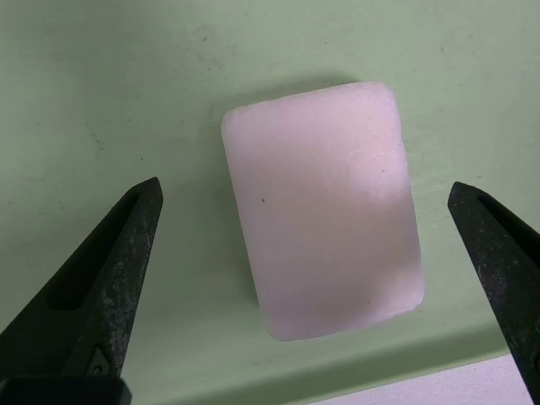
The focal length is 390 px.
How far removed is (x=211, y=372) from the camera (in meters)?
0.167

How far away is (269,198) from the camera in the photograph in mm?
129

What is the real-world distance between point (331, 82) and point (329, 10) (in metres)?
0.027

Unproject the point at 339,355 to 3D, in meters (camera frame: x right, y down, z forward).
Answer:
(0.030, 0.066, 0.167)

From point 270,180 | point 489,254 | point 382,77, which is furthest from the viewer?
point 382,77

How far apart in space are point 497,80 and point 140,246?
146mm

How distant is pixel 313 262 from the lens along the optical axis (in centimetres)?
13.2

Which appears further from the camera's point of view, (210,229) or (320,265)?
(210,229)

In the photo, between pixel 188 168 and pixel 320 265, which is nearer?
pixel 320 265

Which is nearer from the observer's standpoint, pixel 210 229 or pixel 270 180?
pixel 270 180

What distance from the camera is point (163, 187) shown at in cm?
15.5

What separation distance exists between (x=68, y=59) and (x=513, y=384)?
0.233m

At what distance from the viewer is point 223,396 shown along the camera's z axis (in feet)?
0.549

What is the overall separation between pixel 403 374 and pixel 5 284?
173 millimetres

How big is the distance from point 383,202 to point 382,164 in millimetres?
13

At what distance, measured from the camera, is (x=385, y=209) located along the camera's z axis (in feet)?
0.427

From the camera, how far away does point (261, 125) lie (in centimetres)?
12.6

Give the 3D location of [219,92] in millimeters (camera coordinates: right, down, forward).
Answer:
(-19, -43, 151)

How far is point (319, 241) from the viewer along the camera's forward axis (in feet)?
0.430

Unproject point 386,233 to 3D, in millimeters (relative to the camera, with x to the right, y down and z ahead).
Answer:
(40, 11, 131)

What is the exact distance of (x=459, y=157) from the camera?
155 mm

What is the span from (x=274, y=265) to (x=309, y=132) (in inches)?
1.82

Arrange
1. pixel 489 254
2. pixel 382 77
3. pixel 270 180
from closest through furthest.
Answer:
pixel 489 254, pixel 270 180, pixel 382 77
